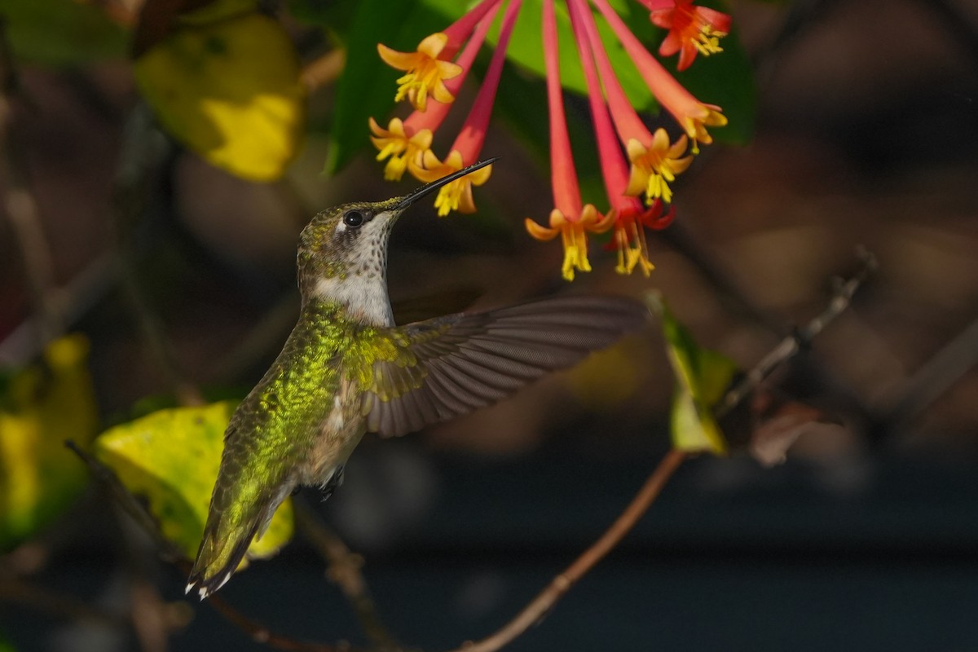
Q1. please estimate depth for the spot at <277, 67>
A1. 305 millimeters

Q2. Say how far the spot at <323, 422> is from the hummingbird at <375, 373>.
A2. 14 millimeters

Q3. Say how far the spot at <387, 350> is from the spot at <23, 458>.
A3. 70 millimeters

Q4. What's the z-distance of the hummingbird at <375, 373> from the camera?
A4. 304 millimeters

